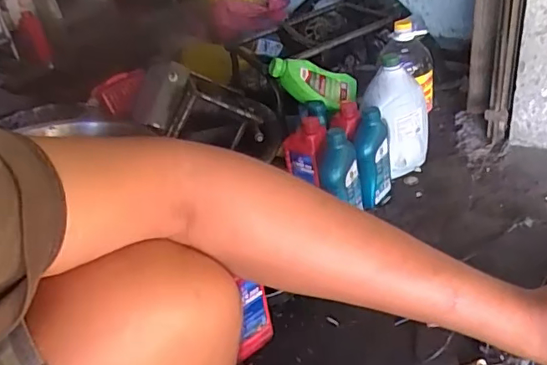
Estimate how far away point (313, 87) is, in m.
1.241
